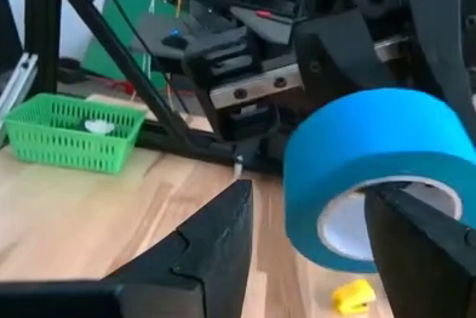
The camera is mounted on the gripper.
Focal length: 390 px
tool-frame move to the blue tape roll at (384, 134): right: 17 mm, up: 18 mm, back: 0 mm
